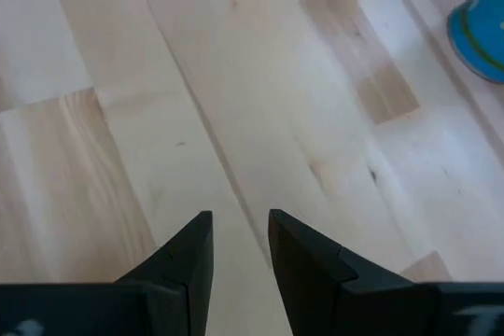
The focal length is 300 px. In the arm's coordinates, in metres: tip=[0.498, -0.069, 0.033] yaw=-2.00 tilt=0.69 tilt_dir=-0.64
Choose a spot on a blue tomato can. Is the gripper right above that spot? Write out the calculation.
Blue tomato can: at (478, 19)
Spot straight below the gripper: (223, 234)
Gap right in the picture: about 0.162 m
Gap up in the picture: about 0.134 m
Picture right, in the arm's axes = (cos(yaw), sin(yaw)) = (cos(-2.00), sin(-2.00)) = (-0.416, -0.909)
Picture up, in the arm's axes = (-sin(yaw), cos(yaw)) = (0.909, -0.416)
Move = gap right * picture right + gap up * picture up = 0.162 * (-0.416, -0.909) + 0.134 * (0.909, -0.416) = (0.054, -0.203) m
New position = tip + move = (0.498, -0.069) + (0.054, -0.203) = (0.552, -0.272) m
Length of the move = sqrt(0.054^2 + (-0.203)^2) = 0.210 m
Lined up (within 0.02 m)? 0.210 >= 0.02, so no
